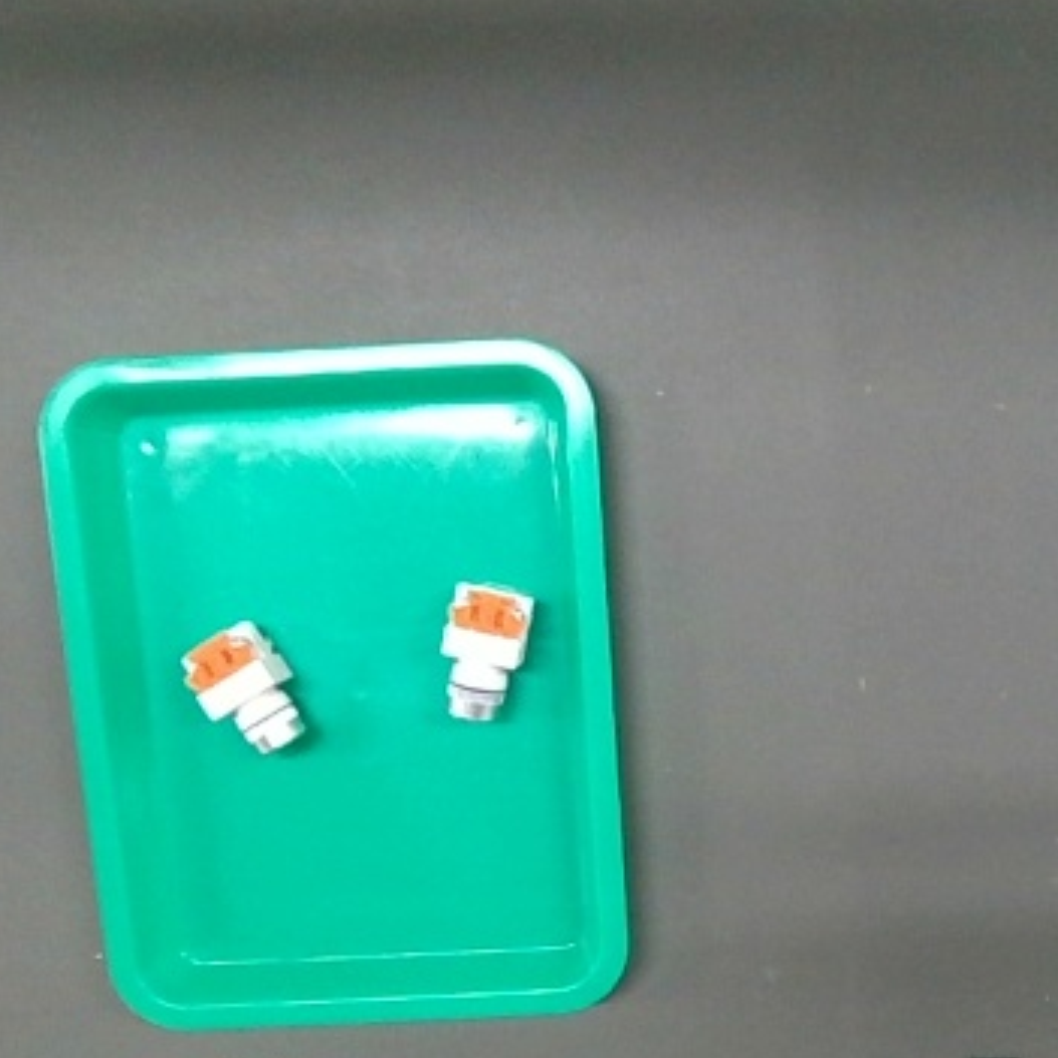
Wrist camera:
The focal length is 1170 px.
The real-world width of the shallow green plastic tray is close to 0.26 m.
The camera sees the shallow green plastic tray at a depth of 0.61 m.
